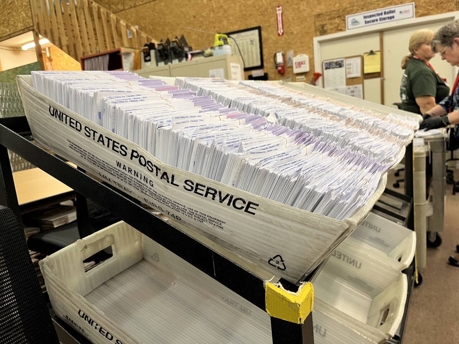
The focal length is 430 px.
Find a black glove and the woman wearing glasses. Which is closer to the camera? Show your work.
Black glove: at (435, 122), depth ≈ 297.4 cm
Woman wearing glasses: at (420, 75), depth ≈ 372.7 cm
Comparison: 297.4 < 372.7
Closer: black glove
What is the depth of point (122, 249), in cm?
190.8
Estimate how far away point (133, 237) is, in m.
1.94
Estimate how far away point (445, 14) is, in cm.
503.8
